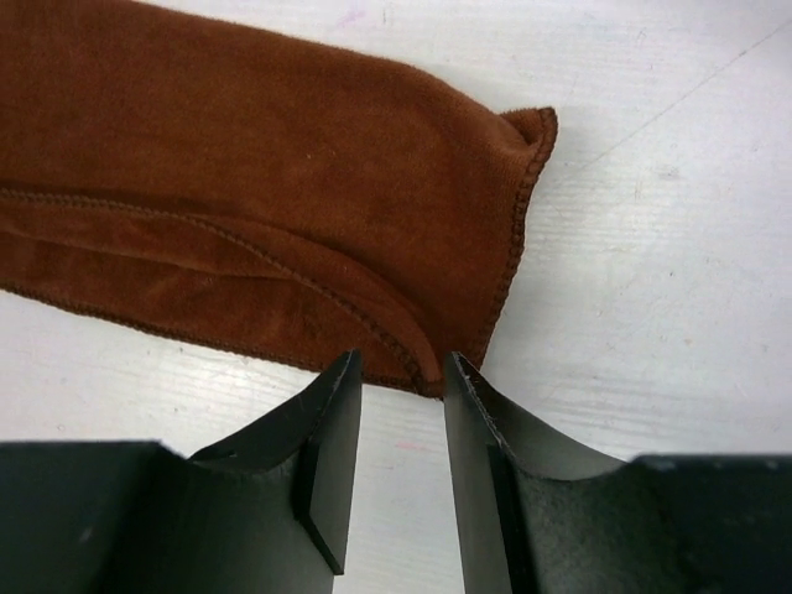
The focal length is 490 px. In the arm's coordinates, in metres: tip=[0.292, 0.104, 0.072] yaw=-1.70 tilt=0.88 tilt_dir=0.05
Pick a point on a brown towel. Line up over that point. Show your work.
Brown towel: at (218, 185)
Where the gripper would land: (431, 345)
Gap right in the picture ~ -0.097 m
Gap up in the picture ~ 0.071 m
Picture right, in the arm's axes = (cos(yaw), sin(yaw)) = (cos(-1.70), sin(-1.70)) = (-0.129, -0.992)
Picture up, in the arm's axes = (-sin(yaw), cos(yaw)) = (0.992, -0.129)
Move = gap right * picture right + gap up * picture up = -0.097 * (-0.129, -0.992) + 0.071 * (0.992, -0.129) = (0.083, 0.087) m
Target = tip + move = (0.292, 0.104) + (0.083, 0.087) = (0.375, 0.191) m
Length of the move = sqrt(0.083**2 + 0.087**2) = 0.120 m
Lined up already (within 0.02 m)? 0.120 >= 0.02, so no
